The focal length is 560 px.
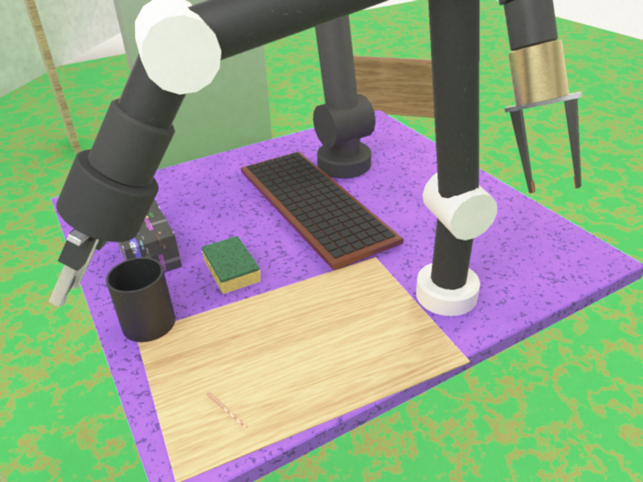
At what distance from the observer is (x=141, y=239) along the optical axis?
82.2 centimetres

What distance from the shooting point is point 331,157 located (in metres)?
1.073

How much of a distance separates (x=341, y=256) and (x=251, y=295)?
5.84 inches

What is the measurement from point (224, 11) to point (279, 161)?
632 mm

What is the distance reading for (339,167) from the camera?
1057mm

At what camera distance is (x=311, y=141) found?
1208 millimetres

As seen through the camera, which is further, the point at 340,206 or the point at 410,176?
the point at 410,176

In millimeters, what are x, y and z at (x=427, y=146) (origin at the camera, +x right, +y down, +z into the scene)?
(223, -198, 1173)

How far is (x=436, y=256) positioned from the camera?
2.426ft

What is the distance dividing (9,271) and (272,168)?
6.028 ft

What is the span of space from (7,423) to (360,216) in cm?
148.0

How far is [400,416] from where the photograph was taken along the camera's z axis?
5.727ft

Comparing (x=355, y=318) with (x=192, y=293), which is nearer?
(x=355, y=318)

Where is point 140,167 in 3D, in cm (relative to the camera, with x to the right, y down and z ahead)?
(-16.4, -6.7, 50.7)

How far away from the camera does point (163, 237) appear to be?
2.708 ft

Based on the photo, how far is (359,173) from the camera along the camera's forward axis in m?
1.072

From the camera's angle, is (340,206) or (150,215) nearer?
(150,215)
